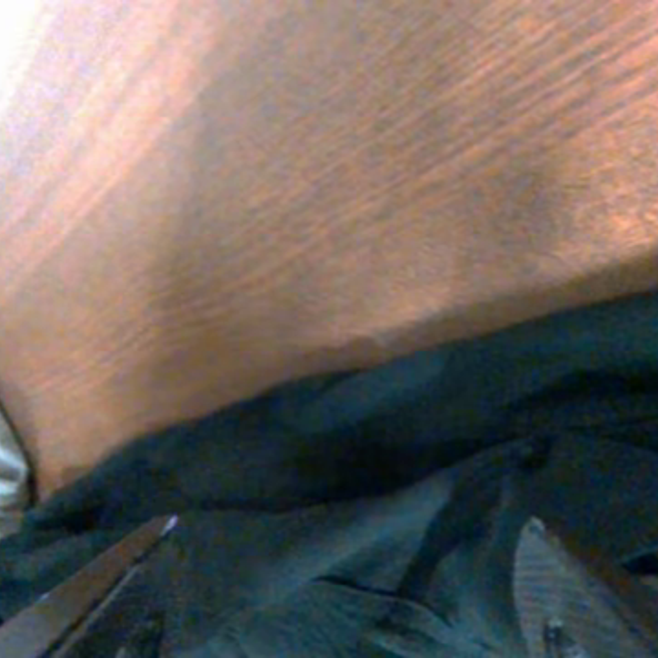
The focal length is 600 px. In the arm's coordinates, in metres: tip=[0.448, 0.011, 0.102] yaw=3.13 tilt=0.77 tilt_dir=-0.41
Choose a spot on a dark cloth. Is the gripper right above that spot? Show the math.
Dark cloth: pixel (622, 421)
Going straight down, the gripper lands at: (587, 408)
Offset right in the image: about 0.010 m
Offset up in the image: about -0.002 m
Image right, in the arm's axes = (cos(yaw), sin(yaw)) = (cos(3.13), sin(3.13)) = (-1.000, 0.012)
Image up, in the arm's axes = (-sin(yaw), cos(yaw)) = (-0.012, -1.000)
Move = offset right * image right + offset up * image up = 0.010 * (-1.000, 0.012) + (-0.002) * (-0.012, -1.000) = (-0.010, 0.002) m
Target = tip + move = (0.448, 0.011) + (-0.010, 0.002) = (0.438, 0.013) m
Distance to move = sqrt((-0.010)^2 + 0.002^2) = 0.010 m
Lined up (within 0.02 m)? 0.010 < 0.02, so yes
